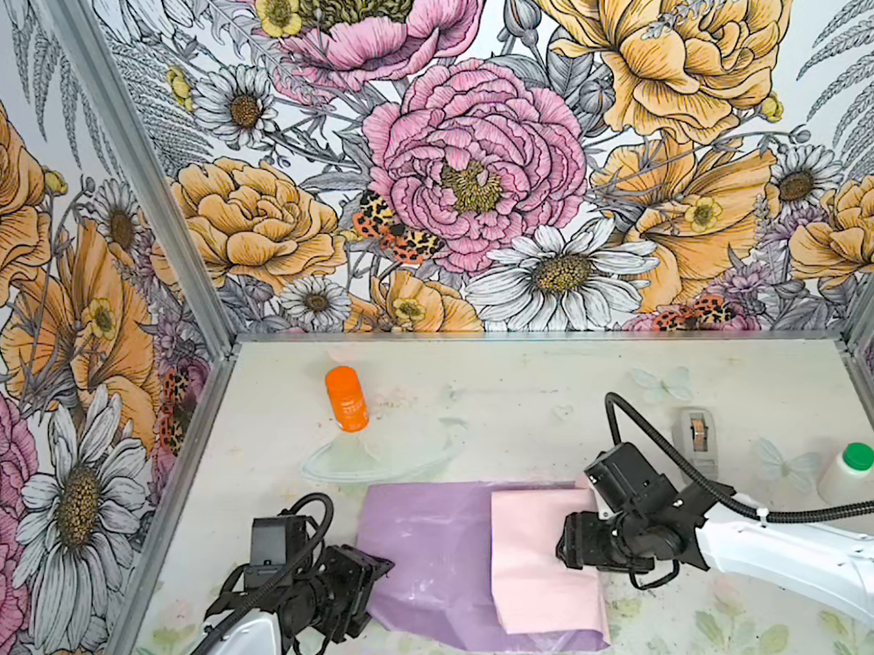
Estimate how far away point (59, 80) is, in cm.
84.5
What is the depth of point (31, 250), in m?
0.788
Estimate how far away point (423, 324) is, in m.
1.276
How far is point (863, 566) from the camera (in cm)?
49.9
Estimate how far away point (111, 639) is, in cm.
92.8
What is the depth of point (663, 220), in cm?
110.1
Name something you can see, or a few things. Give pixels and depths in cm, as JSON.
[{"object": "white bottle green cap", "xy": [858, 458], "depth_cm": 94.3}]
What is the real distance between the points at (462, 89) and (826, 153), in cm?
55.9
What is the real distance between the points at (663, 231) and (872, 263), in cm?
38.5
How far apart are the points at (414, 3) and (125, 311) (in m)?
0.597
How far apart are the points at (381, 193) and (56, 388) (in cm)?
53.0
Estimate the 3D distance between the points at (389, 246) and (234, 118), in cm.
29.8
